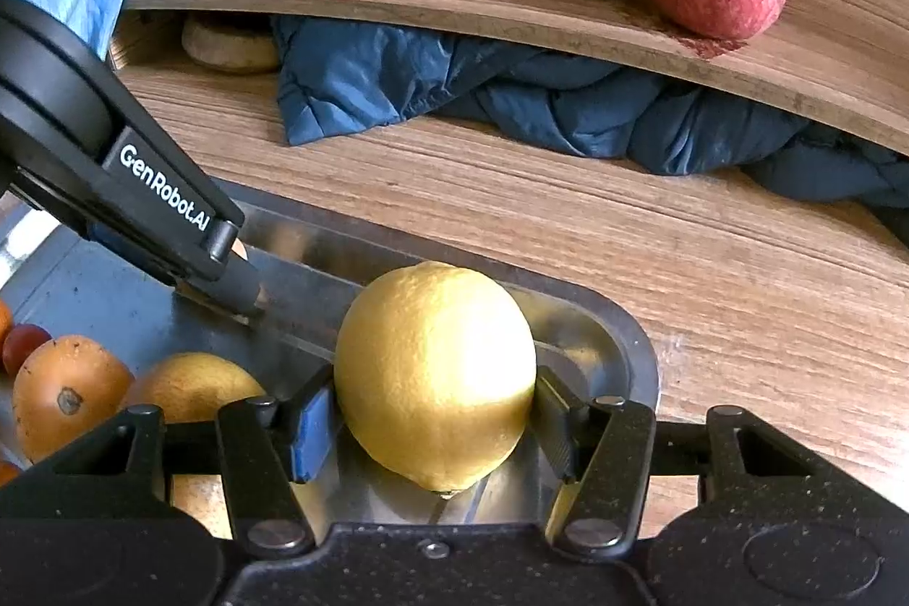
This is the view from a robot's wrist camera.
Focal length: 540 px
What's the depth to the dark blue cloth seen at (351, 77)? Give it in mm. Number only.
266
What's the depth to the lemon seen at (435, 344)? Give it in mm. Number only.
117
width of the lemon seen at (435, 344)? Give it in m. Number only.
0.048
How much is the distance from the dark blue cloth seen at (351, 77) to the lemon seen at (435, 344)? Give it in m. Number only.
0.190
